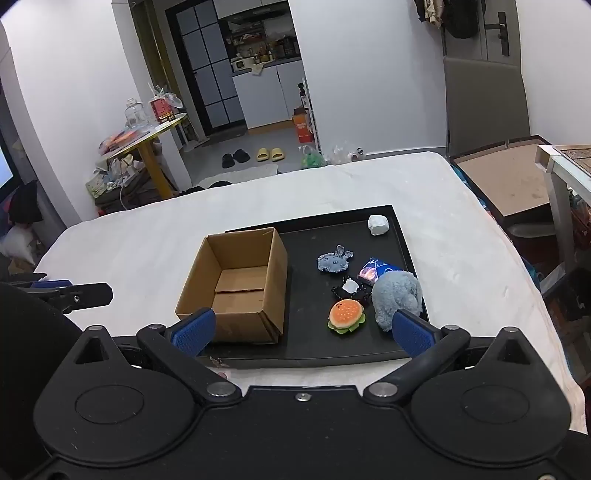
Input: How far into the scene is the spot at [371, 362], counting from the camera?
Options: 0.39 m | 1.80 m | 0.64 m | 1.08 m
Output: 0.39 m
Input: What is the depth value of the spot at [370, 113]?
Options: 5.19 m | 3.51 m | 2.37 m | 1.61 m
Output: 1.61 m
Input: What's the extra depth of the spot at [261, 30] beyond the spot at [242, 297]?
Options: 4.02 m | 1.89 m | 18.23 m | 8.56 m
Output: 1.89 m
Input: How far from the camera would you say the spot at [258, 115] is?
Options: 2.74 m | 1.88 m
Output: 2.74 m
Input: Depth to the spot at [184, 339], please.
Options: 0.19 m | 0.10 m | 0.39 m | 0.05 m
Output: 0.10 m
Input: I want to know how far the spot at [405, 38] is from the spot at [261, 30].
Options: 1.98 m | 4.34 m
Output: 1.98 m
